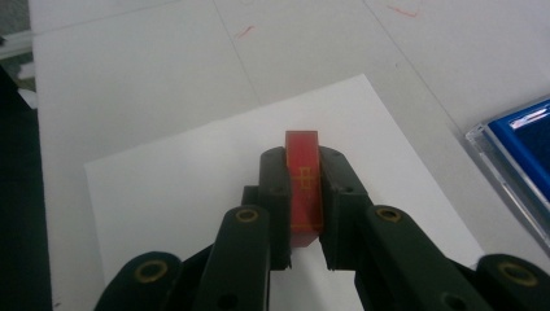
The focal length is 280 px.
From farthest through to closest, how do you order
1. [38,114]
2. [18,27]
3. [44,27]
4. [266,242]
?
[18,27] → [44,27] → [38,114] → [266,242]

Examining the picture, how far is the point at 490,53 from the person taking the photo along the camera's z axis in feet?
0.553

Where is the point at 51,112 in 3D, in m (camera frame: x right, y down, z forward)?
(-0.114, -0.022, 0.143)

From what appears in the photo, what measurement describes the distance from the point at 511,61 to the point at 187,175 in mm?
196

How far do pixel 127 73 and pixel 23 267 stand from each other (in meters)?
0.102

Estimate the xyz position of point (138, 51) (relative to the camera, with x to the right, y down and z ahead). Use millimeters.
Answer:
(-78, -60, 161)

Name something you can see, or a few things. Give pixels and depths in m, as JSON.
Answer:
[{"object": "slim red translucent block", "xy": [302, 188], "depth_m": 0.089}, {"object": "smooth white paper sheet", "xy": [195, 188], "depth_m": 0.129}]

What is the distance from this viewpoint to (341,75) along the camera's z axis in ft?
0.518

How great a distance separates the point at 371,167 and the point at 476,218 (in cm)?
5.1

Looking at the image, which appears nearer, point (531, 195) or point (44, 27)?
point (531, 195)

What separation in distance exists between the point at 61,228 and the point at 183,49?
4.28 inches

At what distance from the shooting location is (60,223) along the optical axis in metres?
0.121

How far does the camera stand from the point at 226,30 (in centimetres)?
16.9

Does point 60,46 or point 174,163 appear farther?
point 60,46

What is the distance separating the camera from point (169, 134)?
0.140 meters

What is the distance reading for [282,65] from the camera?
0.523 feet

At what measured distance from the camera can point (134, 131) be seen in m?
0.140

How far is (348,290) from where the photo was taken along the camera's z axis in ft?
0.370
